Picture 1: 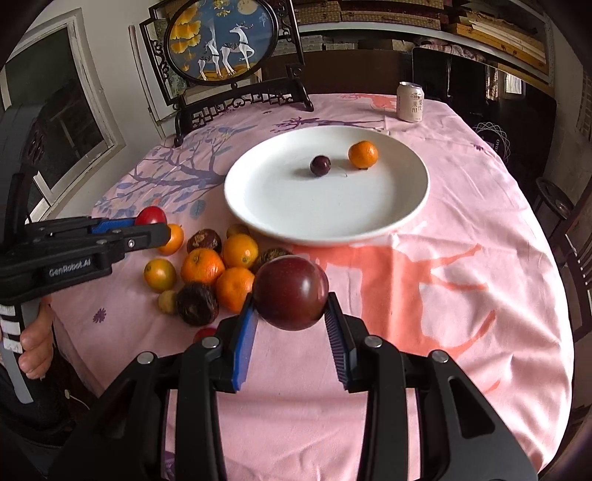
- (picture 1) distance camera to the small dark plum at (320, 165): 27.7 centimetres
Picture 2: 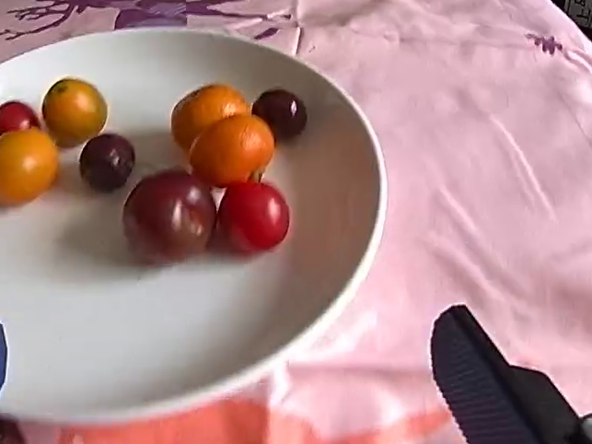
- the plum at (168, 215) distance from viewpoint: 22.6 centimetres
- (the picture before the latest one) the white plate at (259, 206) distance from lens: 26.8 centimetres
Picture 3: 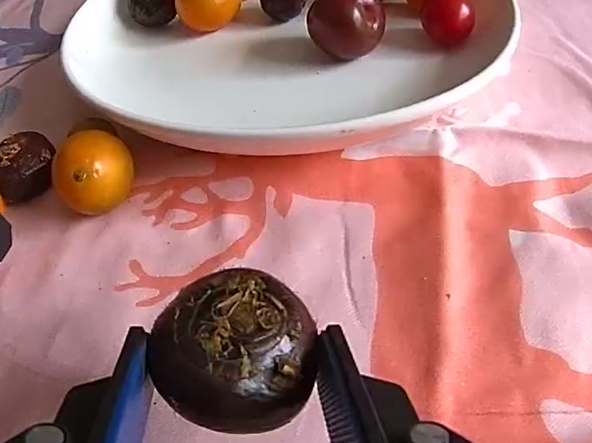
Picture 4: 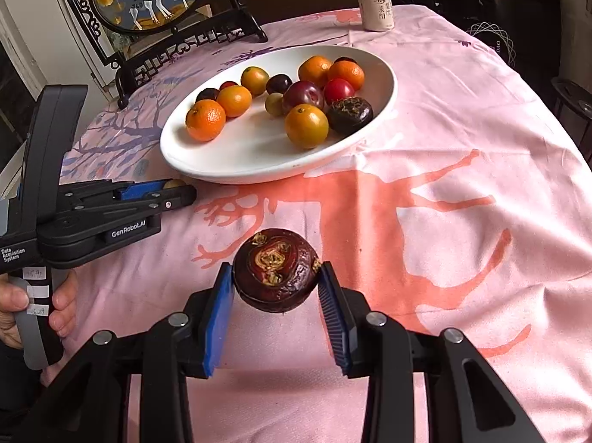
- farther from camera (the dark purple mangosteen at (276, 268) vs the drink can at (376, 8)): The drink can
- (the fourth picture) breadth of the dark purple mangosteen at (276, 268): 3.7 centimetres
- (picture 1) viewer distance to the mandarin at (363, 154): 26.7 centimetres
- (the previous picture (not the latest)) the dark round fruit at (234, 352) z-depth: 10.6 centimetres
